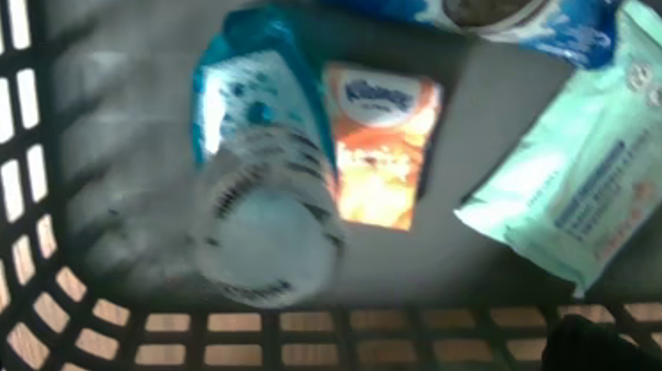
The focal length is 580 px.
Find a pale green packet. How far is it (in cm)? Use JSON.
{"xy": [636, 117], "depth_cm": 26.7}
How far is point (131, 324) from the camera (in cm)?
28.6
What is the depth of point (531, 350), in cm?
27.4
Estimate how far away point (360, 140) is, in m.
0.259
